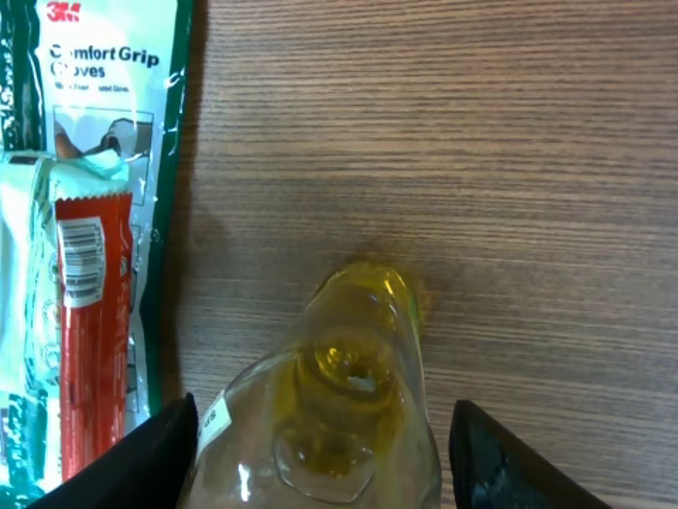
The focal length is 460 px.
[request] What's the camera depth reading for the surface at (57, 184)?
[reply] approximately 0.168m
[request] What's the camera depth reading for the surface at (72, 342)?
[reply] approximately 0.169m
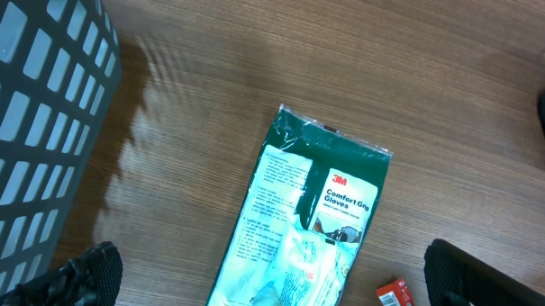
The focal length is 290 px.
[request] What's the camera depth reading for the surface at (385, 186)?
[reply] approximately 0.326m
[request] What's the camera depth reading for the surface at (33, 81)?
[reply] approximately 0.164m
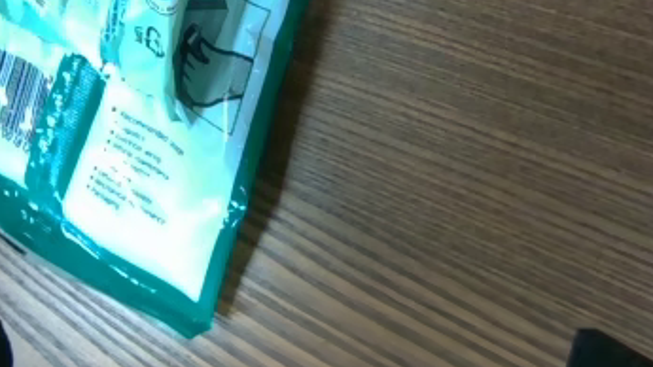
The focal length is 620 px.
[request] What's the camera depth reading for the surface at (169, 135)?
[reply] approximately 0.195m
[request] What's the camera depth reading for the surface at (402, 250)?
[reply] approximately 0.184m
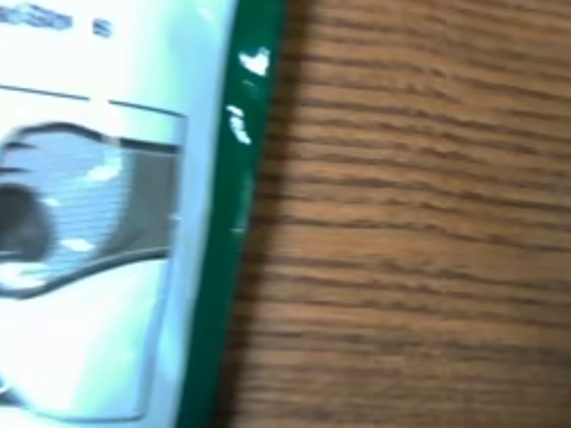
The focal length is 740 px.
[request] What's the camera depth reading for the surface at (64, 279)?
[reply] approximately 0.096m
[request] What's the camera depth reading for the surface at (189, 26)?
[reply] approximately 0.096m
